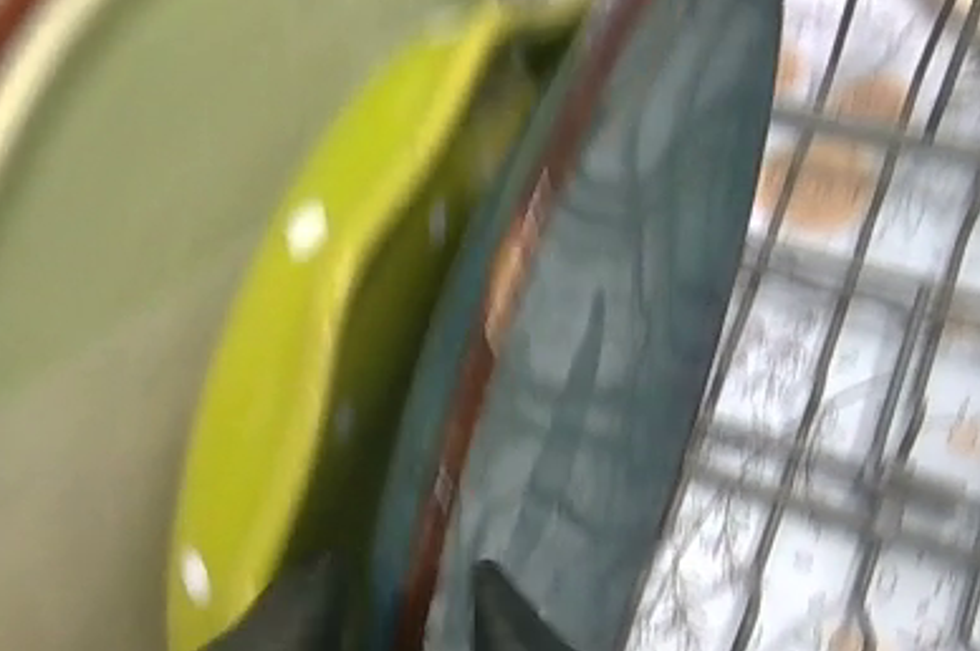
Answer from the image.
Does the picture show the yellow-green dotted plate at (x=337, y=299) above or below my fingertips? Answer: Above.
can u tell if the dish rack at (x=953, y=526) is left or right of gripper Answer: Right.
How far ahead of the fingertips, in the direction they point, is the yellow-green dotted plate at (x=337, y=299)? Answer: About 0.019 m.
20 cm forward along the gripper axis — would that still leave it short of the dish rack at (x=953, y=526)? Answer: No.
